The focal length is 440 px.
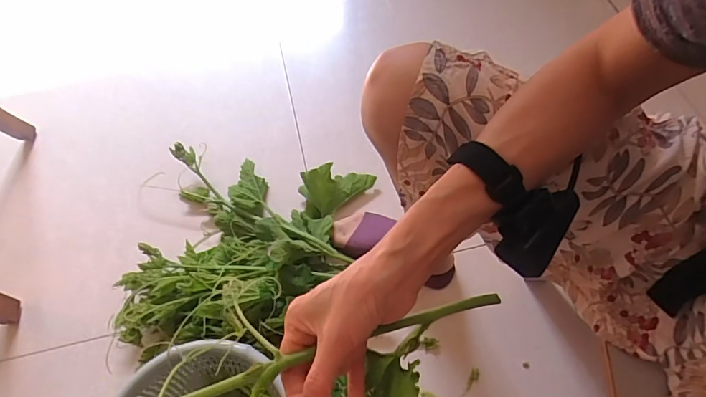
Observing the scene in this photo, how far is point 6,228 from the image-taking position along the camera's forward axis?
3.089 feet

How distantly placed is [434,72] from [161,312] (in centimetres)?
59.2

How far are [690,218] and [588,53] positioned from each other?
7.25 inches

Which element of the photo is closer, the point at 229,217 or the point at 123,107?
the point at 229,217

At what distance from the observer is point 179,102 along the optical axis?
1.00m

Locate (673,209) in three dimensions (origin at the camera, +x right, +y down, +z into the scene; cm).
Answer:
(27.7, 1.0, 37.7)

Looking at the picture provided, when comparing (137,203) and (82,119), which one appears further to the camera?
(82,119)

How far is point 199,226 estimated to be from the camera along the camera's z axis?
86.5 centimetres

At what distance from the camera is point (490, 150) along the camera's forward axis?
0.32 metres

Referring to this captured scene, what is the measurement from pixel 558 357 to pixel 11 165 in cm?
120.4

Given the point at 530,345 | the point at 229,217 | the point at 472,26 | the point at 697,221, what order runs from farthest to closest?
the point at 472,26, the point at 229,217, the point at 530,345, the point at 697,221

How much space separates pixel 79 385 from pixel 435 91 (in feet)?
2.56

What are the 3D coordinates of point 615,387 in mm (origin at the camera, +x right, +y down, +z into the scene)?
(272, 196, 452)

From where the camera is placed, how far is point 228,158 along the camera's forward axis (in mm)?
938

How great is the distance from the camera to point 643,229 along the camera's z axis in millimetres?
394

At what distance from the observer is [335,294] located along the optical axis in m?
0.29

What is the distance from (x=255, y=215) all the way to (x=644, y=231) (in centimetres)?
63.3

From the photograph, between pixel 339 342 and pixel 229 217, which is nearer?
pixel 339 342

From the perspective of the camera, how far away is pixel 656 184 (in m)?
0.38

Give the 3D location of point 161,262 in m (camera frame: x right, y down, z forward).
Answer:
(-0.338, 0.114, 0.772)

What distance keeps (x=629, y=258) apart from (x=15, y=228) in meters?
1.12

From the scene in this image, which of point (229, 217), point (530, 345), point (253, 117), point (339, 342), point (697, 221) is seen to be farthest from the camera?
point (253, 117)

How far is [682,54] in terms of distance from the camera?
26.7 centimetres
